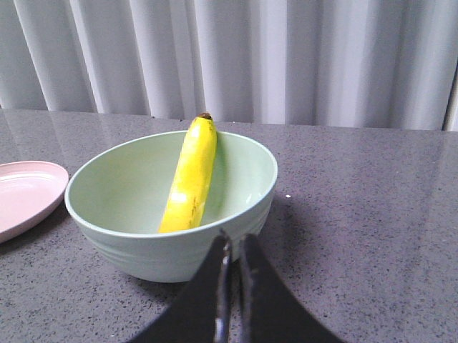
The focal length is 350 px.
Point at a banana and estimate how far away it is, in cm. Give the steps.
Pixel: (183, 212)
Edges: (176, 170), (210, 180)
Span in the image = sqrt((210 - 176)^2 + (180 - 170)^2) = 35 px
Actual span ≈ 3.8 cm
Distance from the camera = focal length * actual span / span in the image = 350 * 3.8 / 35 = 38.0 cm
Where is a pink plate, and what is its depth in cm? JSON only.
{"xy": [32, 185], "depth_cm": 50.8}
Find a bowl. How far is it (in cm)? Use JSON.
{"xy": [117, 194], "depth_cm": 38.5}
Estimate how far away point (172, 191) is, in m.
0.37
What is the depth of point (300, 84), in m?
0.65
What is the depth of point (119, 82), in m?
0.76
